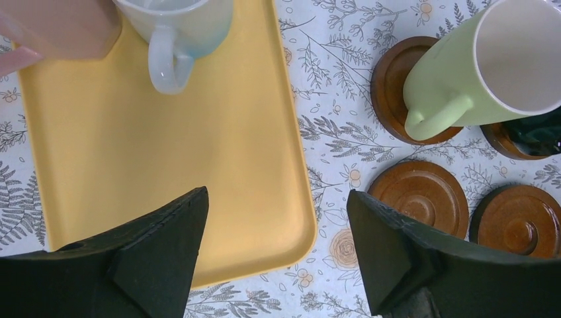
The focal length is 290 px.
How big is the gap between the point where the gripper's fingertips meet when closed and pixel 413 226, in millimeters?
72

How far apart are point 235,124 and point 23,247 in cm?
20.6

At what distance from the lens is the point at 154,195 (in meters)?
0.252

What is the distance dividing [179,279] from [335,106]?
218 millimetres

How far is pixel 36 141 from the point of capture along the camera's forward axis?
0.764ft

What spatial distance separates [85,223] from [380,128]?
285 mm

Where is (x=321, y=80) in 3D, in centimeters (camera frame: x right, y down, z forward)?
(3.8, -8.0, 27.9)

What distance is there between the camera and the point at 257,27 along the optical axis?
10.60 inches

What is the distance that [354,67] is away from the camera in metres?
0.284

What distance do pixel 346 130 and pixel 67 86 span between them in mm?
254

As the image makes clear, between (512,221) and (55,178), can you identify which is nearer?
(55,178)

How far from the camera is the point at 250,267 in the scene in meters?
0.259

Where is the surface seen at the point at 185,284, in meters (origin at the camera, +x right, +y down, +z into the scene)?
(-0.039, 0.050, 0.115)

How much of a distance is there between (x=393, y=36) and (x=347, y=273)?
24.4 centimetres

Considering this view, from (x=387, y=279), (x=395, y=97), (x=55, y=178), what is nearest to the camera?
(x=387, y=279)

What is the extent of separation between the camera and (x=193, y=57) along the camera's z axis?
0.820ft

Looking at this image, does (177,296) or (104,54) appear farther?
(104,54)

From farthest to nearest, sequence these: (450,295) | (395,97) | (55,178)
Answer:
1. (395,97)
2. (55,178)
3. (450,295)

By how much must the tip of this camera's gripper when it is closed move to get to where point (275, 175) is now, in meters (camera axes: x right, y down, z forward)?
(-0.004, -0.006, 0.118)

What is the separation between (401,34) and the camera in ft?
0.961

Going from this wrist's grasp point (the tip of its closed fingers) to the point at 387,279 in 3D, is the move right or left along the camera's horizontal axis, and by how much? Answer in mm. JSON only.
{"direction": "right", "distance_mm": 38}

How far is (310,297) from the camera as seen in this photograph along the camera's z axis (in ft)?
0.885

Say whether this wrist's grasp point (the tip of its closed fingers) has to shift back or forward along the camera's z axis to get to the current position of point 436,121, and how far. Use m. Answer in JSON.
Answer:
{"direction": "forward", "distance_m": 0.044}

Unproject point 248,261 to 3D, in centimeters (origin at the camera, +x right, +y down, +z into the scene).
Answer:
(-3.1, 9.1, 26.1)

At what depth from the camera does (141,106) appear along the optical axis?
253 mm

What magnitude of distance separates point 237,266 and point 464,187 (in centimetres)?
24.6

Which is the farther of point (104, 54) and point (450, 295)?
point (104, 54)
